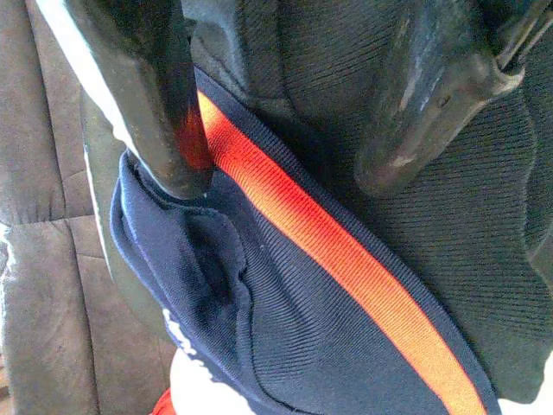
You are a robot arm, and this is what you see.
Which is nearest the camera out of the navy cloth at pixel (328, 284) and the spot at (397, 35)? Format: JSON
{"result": "spot at (397, 35)"}

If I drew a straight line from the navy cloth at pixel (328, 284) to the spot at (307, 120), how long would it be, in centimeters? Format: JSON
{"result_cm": 4.9}

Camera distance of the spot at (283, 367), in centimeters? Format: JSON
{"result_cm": 11.6}

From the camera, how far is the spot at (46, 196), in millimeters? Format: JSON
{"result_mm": 891}

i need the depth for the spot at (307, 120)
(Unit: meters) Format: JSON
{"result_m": 0.100}

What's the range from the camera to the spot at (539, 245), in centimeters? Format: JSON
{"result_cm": 10.1}

